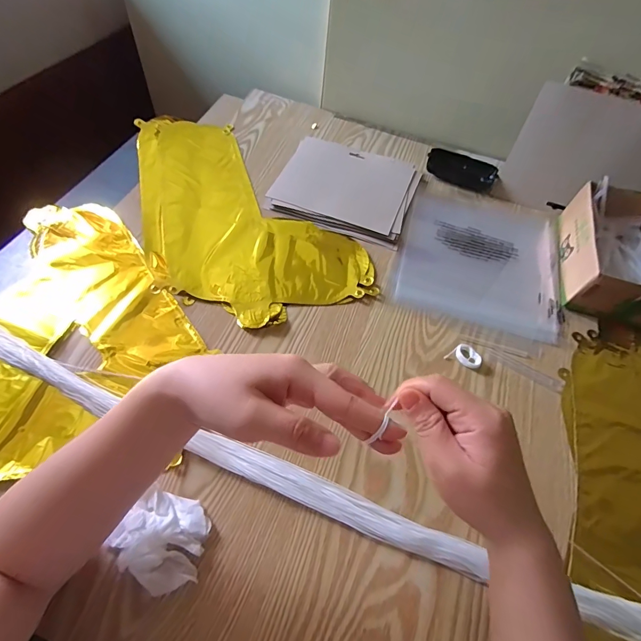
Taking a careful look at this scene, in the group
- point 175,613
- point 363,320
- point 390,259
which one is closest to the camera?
point 175,613

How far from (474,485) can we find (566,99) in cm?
59.8

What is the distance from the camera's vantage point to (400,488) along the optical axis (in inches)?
15.25

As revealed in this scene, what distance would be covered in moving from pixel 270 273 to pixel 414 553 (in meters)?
0.34

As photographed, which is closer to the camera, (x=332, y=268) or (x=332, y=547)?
(x=332, y=547)

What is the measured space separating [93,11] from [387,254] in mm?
1015

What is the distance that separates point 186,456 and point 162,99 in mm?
959

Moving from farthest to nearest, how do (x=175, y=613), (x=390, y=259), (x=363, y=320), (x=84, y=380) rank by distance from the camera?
(x=390, y=259)
(x=363, y=320)
(x=84, y=380)
(x=175, y=613)

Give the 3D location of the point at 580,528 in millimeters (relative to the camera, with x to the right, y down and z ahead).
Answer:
(244, 195, 387)

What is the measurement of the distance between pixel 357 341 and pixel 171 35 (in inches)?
36.43

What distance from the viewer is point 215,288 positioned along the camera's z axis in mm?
486

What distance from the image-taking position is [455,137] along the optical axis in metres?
0.70

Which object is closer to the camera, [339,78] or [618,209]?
[618,209]

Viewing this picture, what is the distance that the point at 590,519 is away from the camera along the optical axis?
1.283 feet

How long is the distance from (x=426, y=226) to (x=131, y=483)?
499 millimetres

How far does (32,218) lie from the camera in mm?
537

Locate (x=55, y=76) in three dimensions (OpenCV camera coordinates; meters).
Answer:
(-0.608, -0.560, 0.830)

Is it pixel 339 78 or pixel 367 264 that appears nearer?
pixel 367 264

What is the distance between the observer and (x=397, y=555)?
1.173 feet

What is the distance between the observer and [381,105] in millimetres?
684

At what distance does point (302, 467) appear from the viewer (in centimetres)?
38.8

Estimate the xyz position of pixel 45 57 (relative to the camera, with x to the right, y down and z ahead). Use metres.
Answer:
(-0.660, -0.631, 0.864)

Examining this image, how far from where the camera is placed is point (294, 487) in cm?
36.9
